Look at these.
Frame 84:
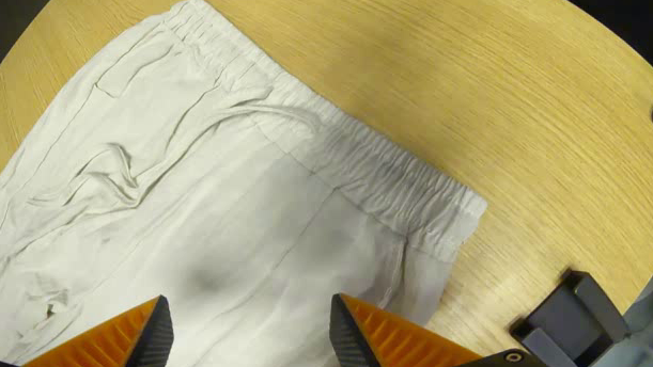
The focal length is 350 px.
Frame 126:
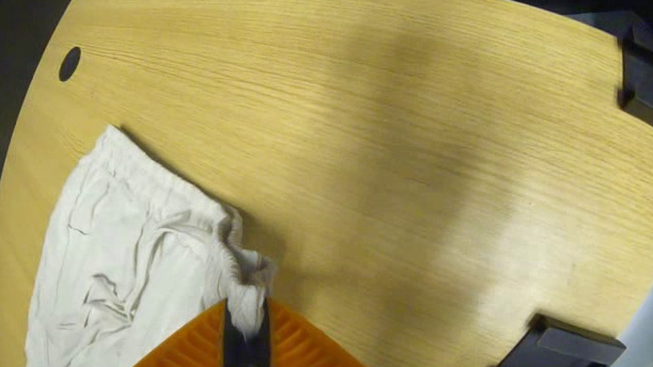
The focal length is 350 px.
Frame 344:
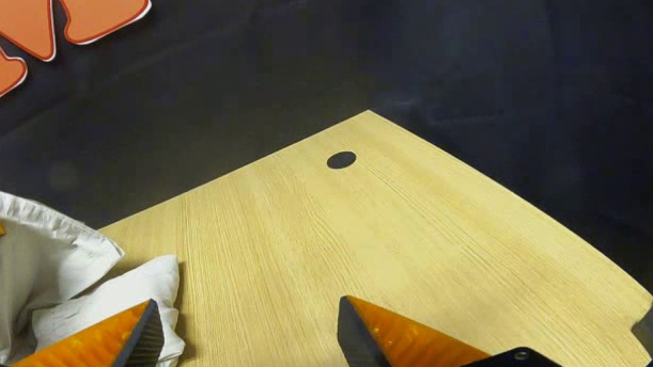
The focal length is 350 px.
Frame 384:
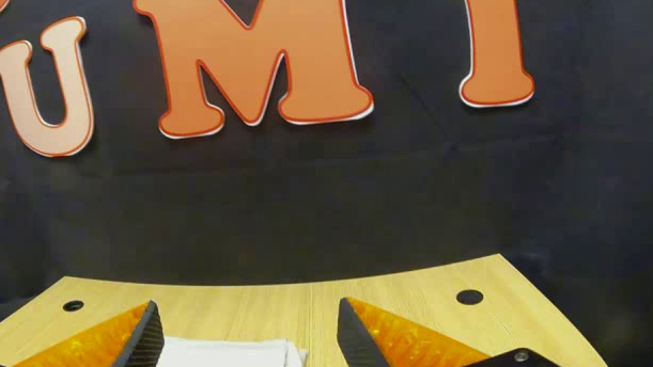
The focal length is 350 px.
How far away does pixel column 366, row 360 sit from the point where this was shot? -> Around 0.112 metres.
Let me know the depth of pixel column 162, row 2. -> The camera is 0.436 metres from pixel column 162, row 2.
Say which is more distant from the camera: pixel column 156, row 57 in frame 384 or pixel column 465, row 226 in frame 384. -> Pixel column 465, row 226 in frame 384 is more distant.
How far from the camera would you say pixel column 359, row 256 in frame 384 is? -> Somewhere near 0.679 metres.
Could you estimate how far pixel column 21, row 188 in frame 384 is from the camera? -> 0.515 metres from the camera.
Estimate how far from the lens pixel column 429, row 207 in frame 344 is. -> I'd say 0.450 metres.
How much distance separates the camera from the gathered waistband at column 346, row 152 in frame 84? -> About 0.187 metres.
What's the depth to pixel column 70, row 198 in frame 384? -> 0.561 metres, roughly.
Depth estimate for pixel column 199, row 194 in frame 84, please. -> 0.188 metres.
